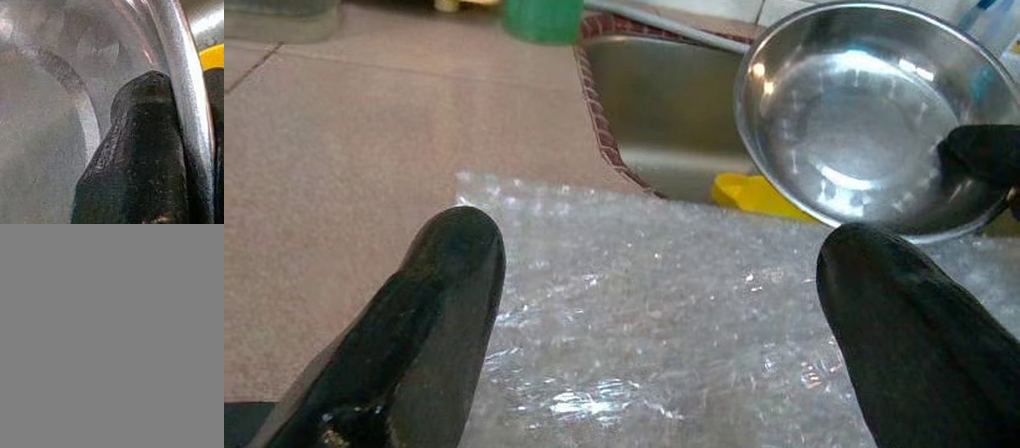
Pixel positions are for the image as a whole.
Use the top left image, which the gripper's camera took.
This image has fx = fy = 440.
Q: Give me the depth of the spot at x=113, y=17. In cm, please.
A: around 12.4 centimetres
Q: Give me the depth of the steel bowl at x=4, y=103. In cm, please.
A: around 16.4 centimetres
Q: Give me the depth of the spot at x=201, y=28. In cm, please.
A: around 39.0 centimetres
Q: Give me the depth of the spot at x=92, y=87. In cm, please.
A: around 13.5 centimetres
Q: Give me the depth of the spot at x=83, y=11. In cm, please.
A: around 13.5 centimetres
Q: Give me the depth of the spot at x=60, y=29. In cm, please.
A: around 14.4 centimetres
